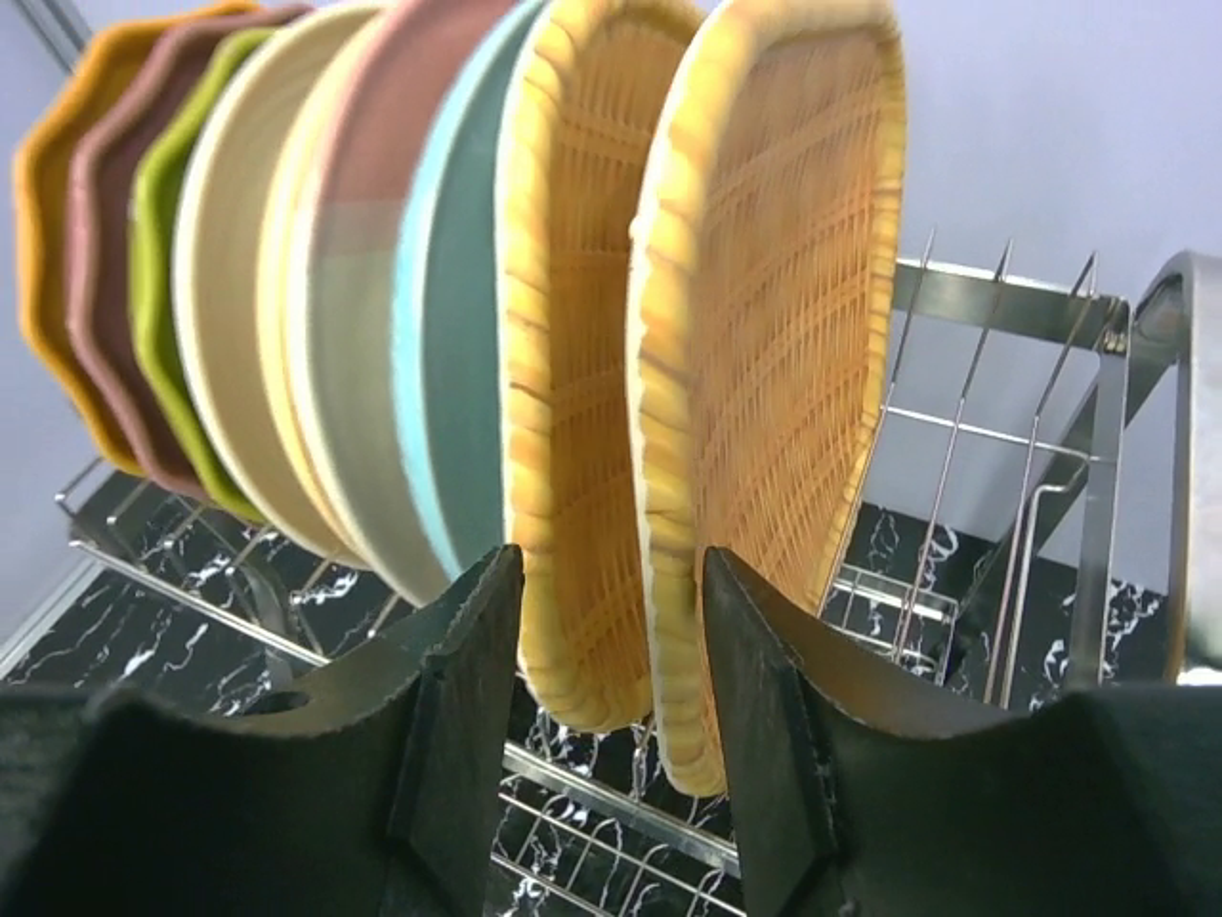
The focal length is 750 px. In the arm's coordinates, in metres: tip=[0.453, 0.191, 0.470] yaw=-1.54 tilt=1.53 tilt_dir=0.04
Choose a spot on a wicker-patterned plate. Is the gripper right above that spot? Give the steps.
Wicker-patterned plate: at (766, 228)
Where the gripper would land: (644, 696)
Offset right in the picture ≈ 0.042 m
Offset up in the picture ≈ 0.092 m
Picture right, in the arm's axes = (cos(yaw), sin(yaw)) = (cos(-1.54), sin(-1.54)) = (0.031, -1.000)
Picture up, in the arm's axes = (-sin(yaw), cos(yaw)) = (1.000, 0.031)
Move = offset right × picture right + offset up × picture up = 0.042 × (0.031, -1.000) + 0.092 × (1.000, 0.031) = (0.093, -0.039) m
Goal = tip + move = (0.453, 0.191) + (0.093, -0.039) = (0.546, 0.152) m
Length of the move = √(0.093² + (-0.039)²) = 0.101 m
Lined up (within 0.02 m)? 0.101 ≥ 0.02, so no
